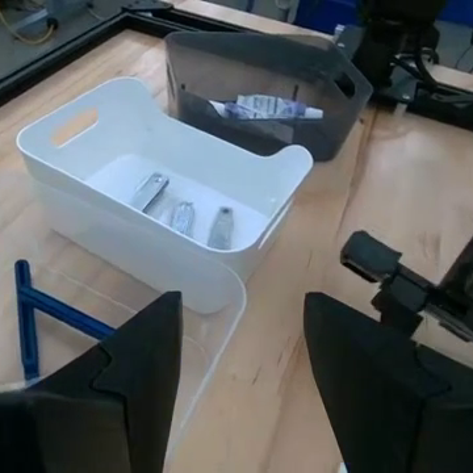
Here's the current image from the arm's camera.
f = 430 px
Measured in the wrist cam image, the slim blue toothbrush at column 33, row 327's vertical distance from the end effector's aim line is 0.09 metres down.
The slim blue toothbrush at column 33, row 327 is positioned to the gripper's left.
